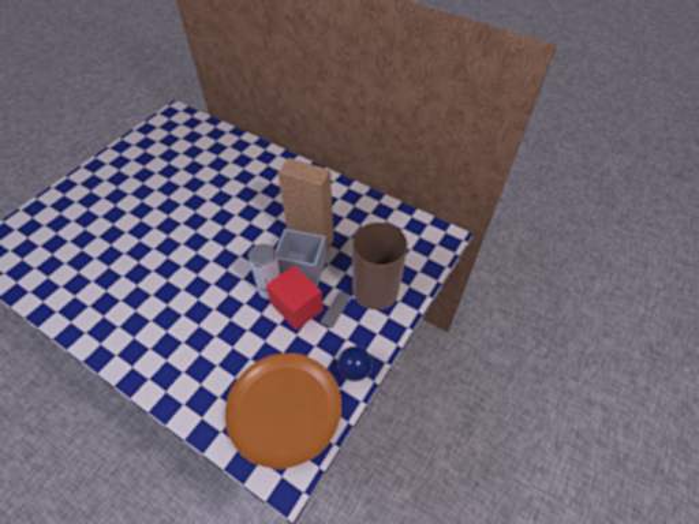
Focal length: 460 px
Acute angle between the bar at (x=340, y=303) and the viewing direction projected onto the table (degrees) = 26
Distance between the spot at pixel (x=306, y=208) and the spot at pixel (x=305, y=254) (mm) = 139
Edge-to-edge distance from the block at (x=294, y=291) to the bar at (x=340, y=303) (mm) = 11
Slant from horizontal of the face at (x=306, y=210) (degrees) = 90
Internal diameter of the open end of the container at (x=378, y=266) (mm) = 102
